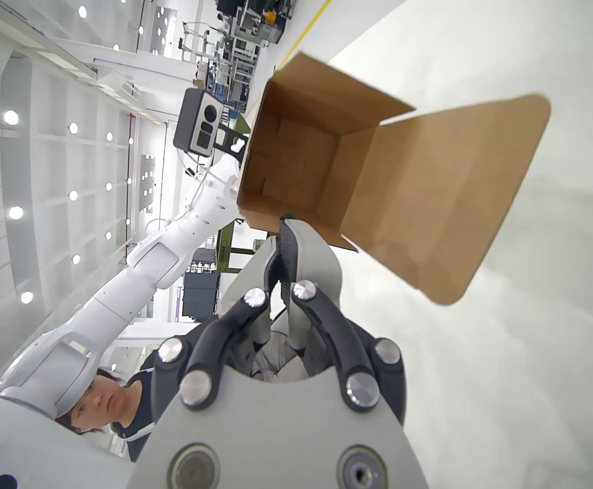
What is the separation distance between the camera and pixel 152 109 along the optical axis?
16.388ft

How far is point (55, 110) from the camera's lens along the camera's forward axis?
327.6 centimetres

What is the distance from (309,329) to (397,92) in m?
0.373

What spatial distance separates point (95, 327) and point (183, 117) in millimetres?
426

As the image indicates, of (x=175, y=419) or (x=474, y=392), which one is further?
(x=474, y=392)

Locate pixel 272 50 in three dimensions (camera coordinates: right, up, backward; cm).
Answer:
(-26.4, 269.9, -319.2)

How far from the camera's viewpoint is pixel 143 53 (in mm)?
3663

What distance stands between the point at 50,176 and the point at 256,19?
13.236 ft

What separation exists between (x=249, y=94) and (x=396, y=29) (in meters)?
4.725

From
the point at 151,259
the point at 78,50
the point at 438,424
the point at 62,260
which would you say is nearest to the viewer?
the point at 438,424

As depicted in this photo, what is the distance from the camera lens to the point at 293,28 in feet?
7.904

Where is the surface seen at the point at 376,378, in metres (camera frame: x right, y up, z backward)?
(0.025, -0.043, -0.062)

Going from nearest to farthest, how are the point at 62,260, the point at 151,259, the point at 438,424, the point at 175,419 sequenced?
the point at 175,419 → the point at 438,424 → the point at 151,259 → the point at 62,260

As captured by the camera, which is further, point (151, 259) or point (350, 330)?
point (151, 259)

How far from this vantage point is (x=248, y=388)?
6.0cm

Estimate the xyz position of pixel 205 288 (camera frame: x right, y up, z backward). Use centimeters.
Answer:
(-139.2, -92.1, -360.9)

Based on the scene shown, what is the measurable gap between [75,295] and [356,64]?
19.316ft

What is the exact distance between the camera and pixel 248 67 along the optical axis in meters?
4.002

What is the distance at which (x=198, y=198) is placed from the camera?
41.3 cm

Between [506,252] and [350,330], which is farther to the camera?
[506,252]

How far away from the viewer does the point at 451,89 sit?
24.0cm

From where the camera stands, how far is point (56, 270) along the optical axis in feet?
12.040

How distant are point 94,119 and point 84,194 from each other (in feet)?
4.893
